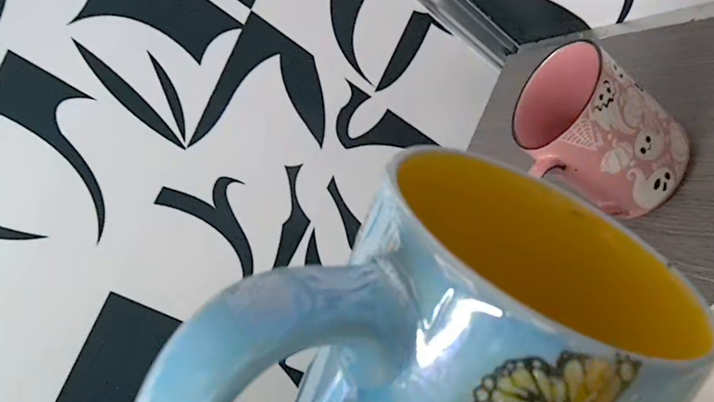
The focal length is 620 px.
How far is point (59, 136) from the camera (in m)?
0.617
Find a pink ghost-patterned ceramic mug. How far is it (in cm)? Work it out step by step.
Pixel: (588, 125)
Opposite edges: (530, 77), (662, 202)
Apparent size = sqrt((662 - 530)^2 + (202 - 77)^2) = 182 px
Physical size: about 13.7 cm
Distance from the camera = focal length * physical size / apparent size = 620 * 13.7 / 182 = 46.7 cm
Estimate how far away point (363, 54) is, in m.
0.758
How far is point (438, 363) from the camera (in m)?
0.103
